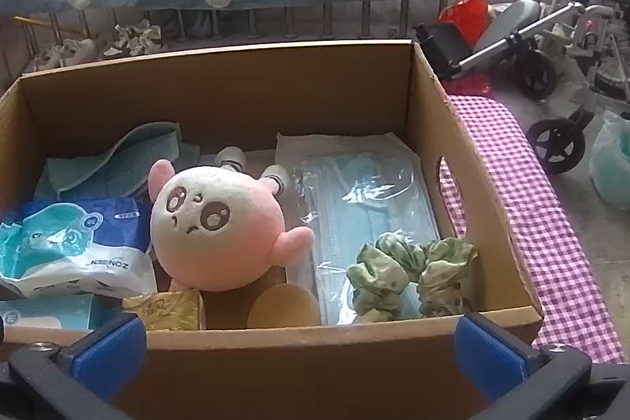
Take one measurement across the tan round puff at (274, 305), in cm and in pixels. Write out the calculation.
True size ~ 4.4 cm
Endpoints: (251, 306), (318, 304)
Apparent size = sqrt((318 - 251)**2 + (306 - 304)**2) = 67 px
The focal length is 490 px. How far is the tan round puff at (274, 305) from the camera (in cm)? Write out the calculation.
Depth = focal length * true size / apparent size = 490 * 4.4 / 67 = 32.2 cm
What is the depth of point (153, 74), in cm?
38.2
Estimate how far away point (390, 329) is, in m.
0.182
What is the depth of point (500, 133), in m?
0.472
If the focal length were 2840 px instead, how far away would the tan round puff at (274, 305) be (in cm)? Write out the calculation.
Depth = focal length * true size / apparent size = 2840 * 4.4 / 67 = 186.5 cm
